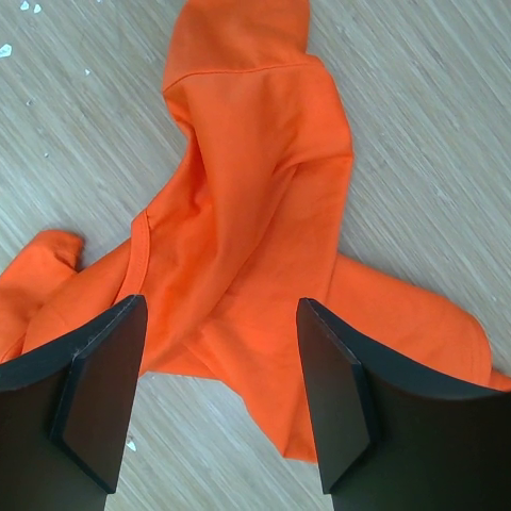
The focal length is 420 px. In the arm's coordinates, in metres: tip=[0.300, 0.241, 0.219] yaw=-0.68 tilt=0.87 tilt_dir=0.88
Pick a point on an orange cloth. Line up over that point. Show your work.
Orange cloth: at (235, 242)
Where the gripper would land: (218, 278)
Gap right in the picture: about 0.011 m
Gap up in the picture: about 0.027 m
Picture right, in the arm's axes = (cos(yaw), sin(yaw)) = (cos(-0.68), sin(-0.68)) = (0.778, -0.629)
Picture up, in the arm's axes = (-sin(yaw), cos(yaw)) = (0.629, 0.778)
Move = gap right * picture right + gap up * picture up = 0.011 * (0.778, -0.629) + 0.027 * (0.629, 0.778) = (0.026, 0.014) m
New position = tip + move = (0.300, 0.241) + (0.026, 0.014) = (0.326, 0.255) m
Length of the move = sqrt(0.026^2 + 0.014^2) = 0.030 m
Lined up before the move (within 0.02 m)? 0.030 >= 0.02, so no
